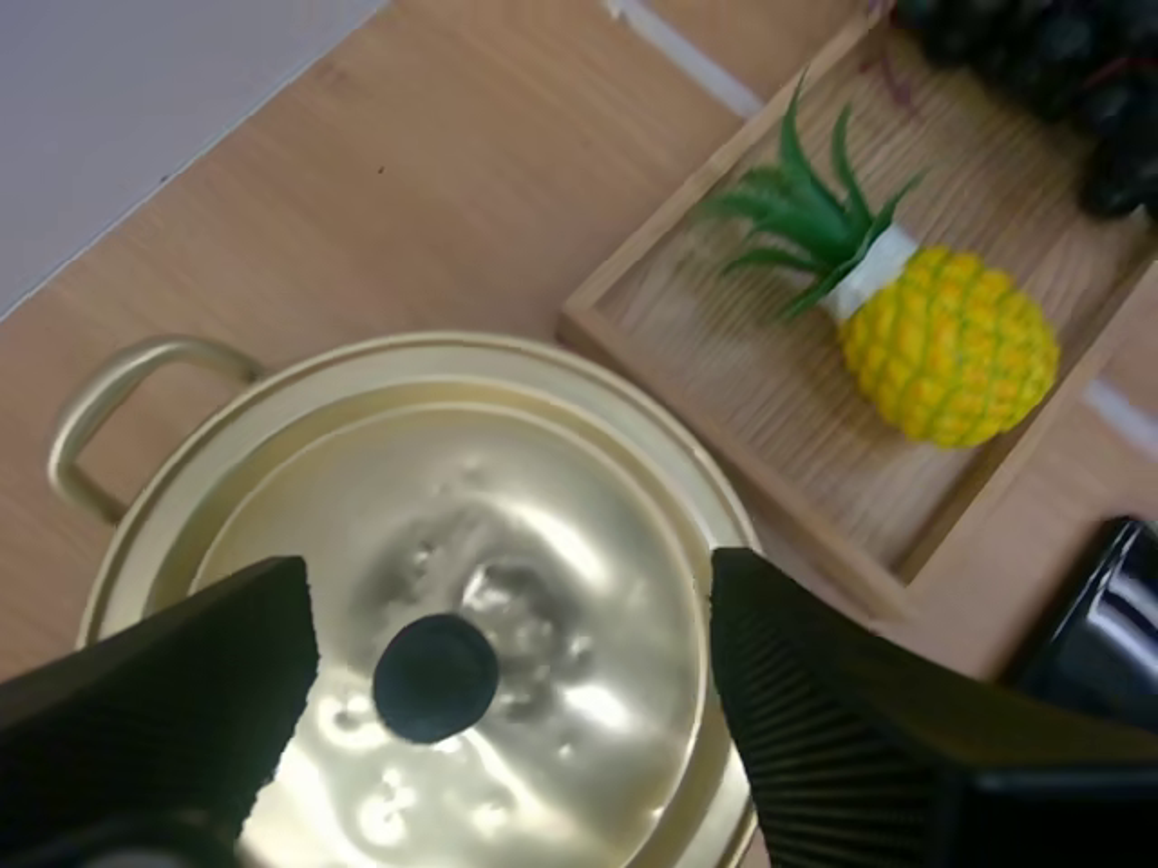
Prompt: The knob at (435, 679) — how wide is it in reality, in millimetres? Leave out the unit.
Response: 28

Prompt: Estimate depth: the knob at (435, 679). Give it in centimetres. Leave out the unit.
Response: 14.7

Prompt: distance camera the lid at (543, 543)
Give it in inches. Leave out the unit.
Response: 7.2

